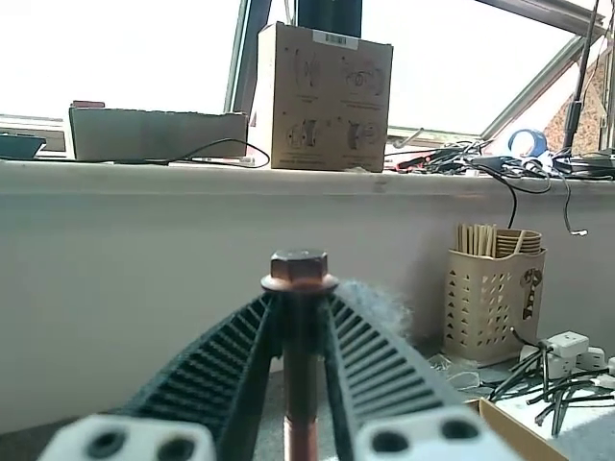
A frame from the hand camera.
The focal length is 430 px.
1. Estimate depth: the brown carton at (x=327, y=96). (in inches) Leave out the unit.
23.5
2. Let me know whether the lattice basket at (x=493, y=298) exceeds 14 in in width.
no
3. Taking depth into account, what's the distance between the shank at (x=299, y=346) and the lattice basket at (x=493, y=298), in inches? Leave out the unit.
22.0
4. camera to the lattice basket at (x=493, y=298) distance pls
(in inches) Leave out the unit.
23.9
